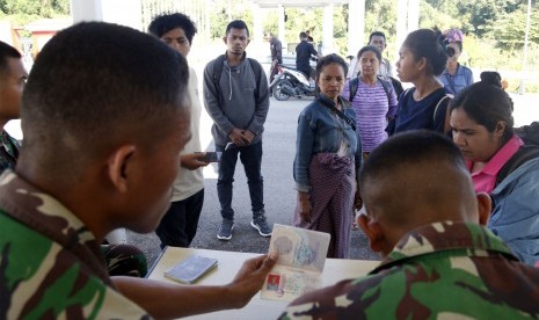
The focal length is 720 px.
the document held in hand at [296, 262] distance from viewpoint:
1.6 m.
